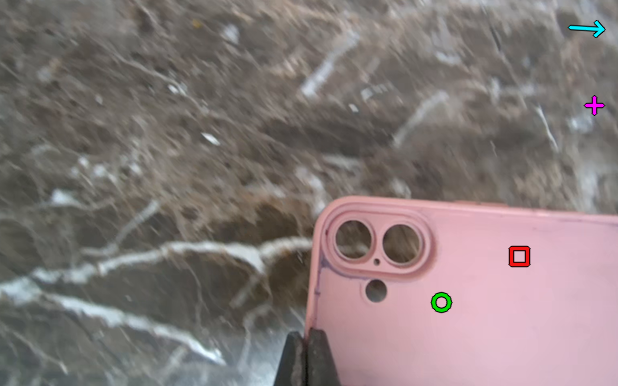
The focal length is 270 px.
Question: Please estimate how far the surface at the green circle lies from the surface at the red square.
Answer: About 3.4 cm.

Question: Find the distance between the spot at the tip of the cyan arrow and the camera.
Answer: About 16.4 cm.

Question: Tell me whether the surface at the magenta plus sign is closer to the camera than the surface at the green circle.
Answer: No.

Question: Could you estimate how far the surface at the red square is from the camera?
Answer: About 10.1 cm.

